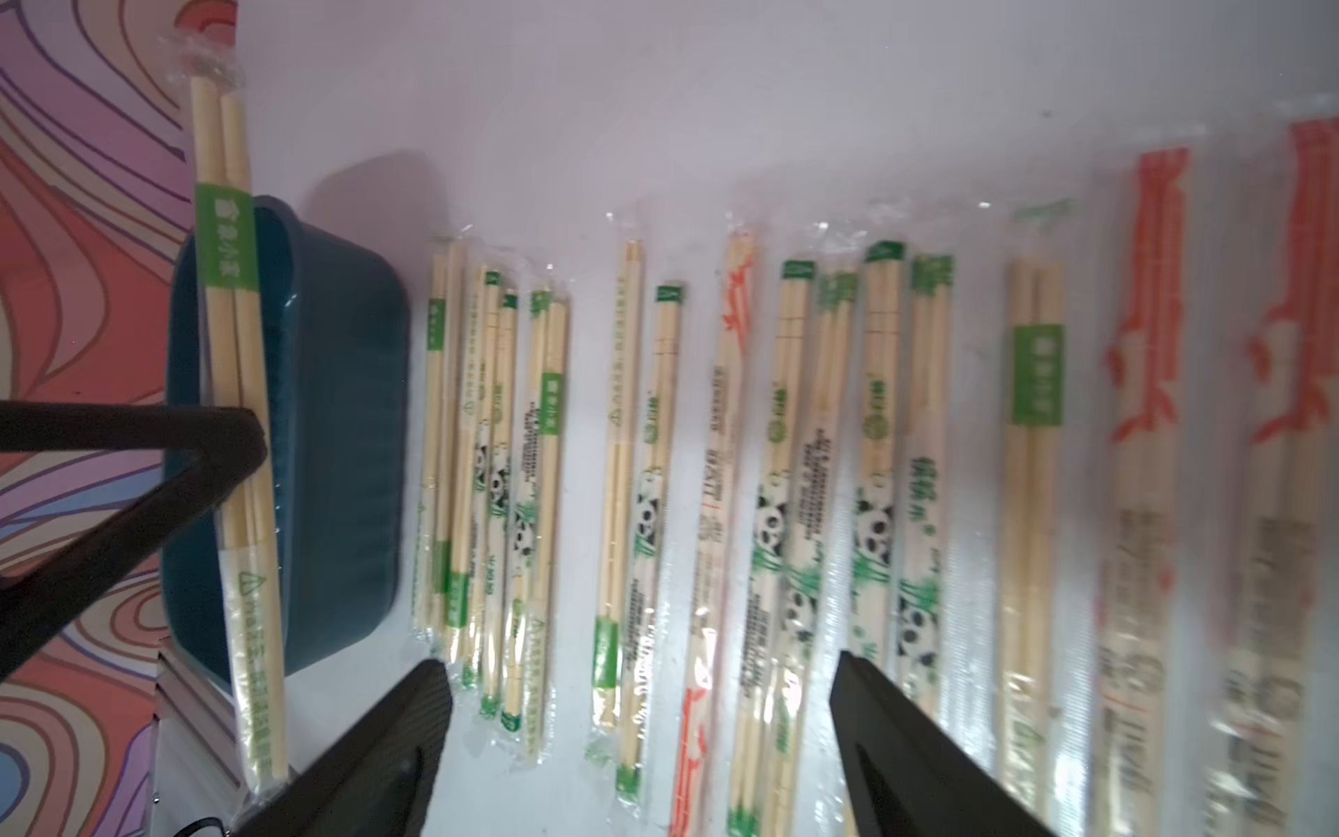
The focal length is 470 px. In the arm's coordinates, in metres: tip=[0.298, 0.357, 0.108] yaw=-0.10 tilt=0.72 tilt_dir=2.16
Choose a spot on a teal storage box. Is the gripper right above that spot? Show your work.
Teal storage box: at (332, 294)
Spot straight below the gripper: (773, 583)
Error right in the picture ≈ -0.208 m
Error up in the picture ≈ 0.119 m
Picture right, in the arm's axes = (cos(yaw), sin(yaw)) = (cos(-0.10), sin(-0.10)) = (0.995, -0.100)
Picture up, in the arm's axes = (-sin(yaw), cos(yaw)) = (0.100, 0.995)
Move = error right × picture right + error up × picture up = -0.208 × (0.995, -0.100) + 0.119 × (0.100, 0.995) = (-0.195, 0.139) m
New position = tip + move = (0.298, 0.357) + (-0.195, 0.139) = (0.103, 0.496) m
Length of the move = √((-0.195)² + 0.139²) = 0.239 m
Lined up (within 0.02 m)? 0.239 ≥ 0.02, so no
